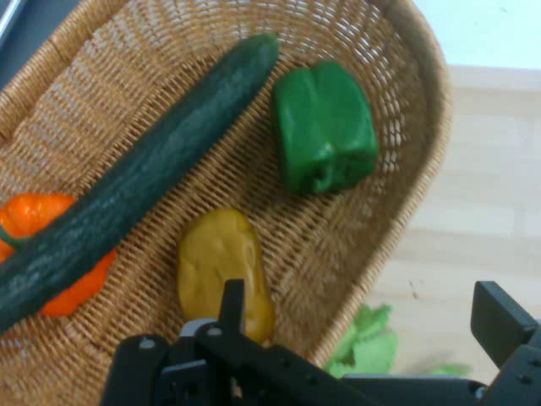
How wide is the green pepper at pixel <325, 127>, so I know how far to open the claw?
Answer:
Around 0.061 metres.
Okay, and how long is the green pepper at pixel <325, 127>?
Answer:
Around 0.086 metres.
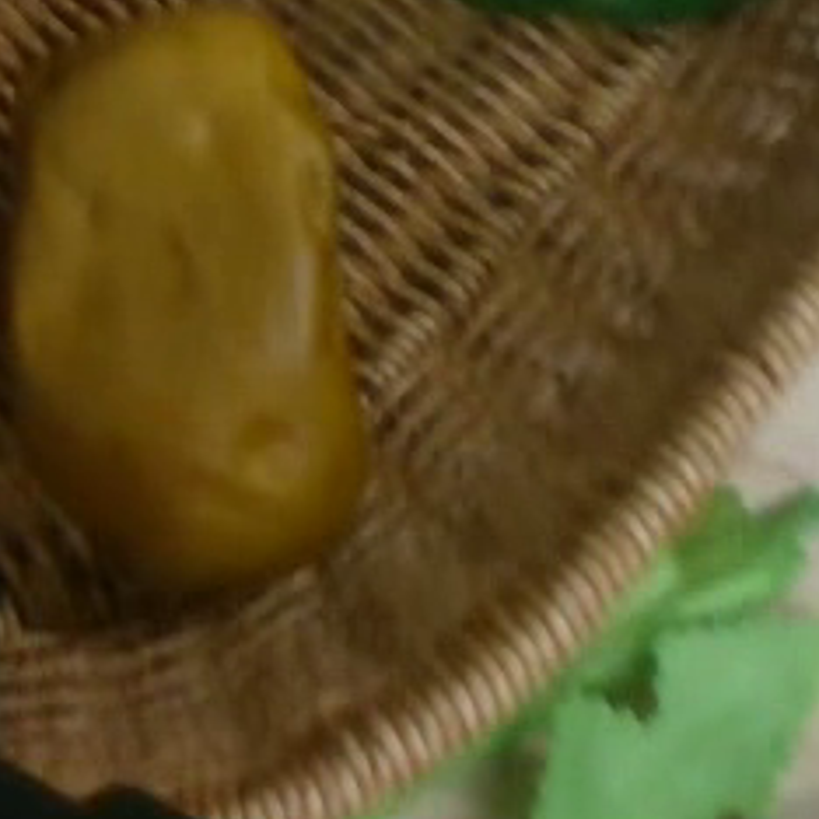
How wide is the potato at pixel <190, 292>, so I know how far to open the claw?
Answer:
Around 0.051 metres.
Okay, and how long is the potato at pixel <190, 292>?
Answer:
Around 0.090 metres.
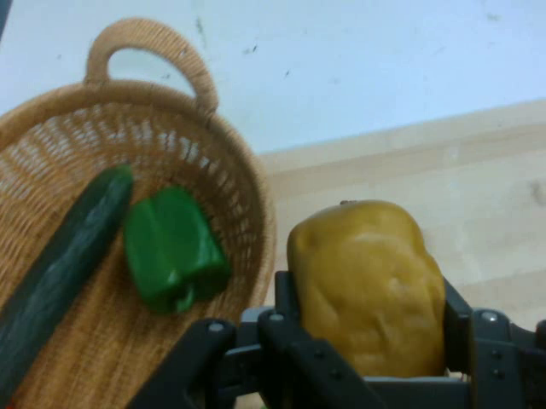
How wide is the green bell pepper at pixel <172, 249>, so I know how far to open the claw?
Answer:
Around 0.060 metres.
